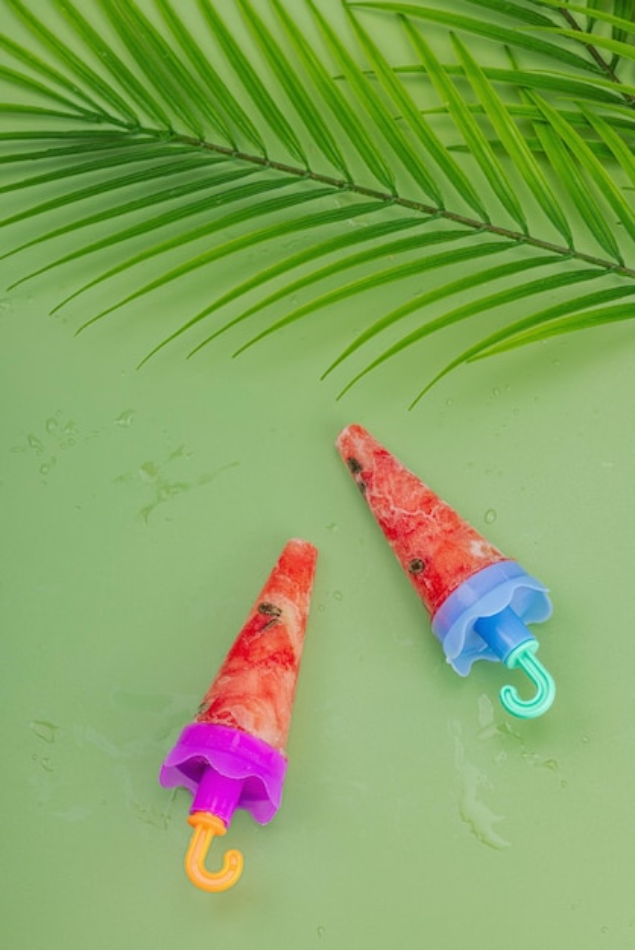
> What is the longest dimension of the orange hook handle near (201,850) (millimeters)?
Along its longest axis, the orange hook handle near (201,850) measures 38 mm.
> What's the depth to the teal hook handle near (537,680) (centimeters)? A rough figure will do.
The teal hook handle near (537,680) sits 72 cm from the camera.
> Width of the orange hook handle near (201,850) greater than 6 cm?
no
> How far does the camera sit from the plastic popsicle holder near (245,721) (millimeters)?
The depth of the plastic popsicle holder near (245,721) is 720 mm.
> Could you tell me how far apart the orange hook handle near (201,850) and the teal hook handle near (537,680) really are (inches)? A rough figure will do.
As the crow flies, the orange hook handle near (201,850) to the teal hook handle near (537,680) is 7 in.
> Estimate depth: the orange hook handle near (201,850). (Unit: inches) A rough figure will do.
From where the picture was taken, the orange hook handle near (201,850) is about 28 in away.
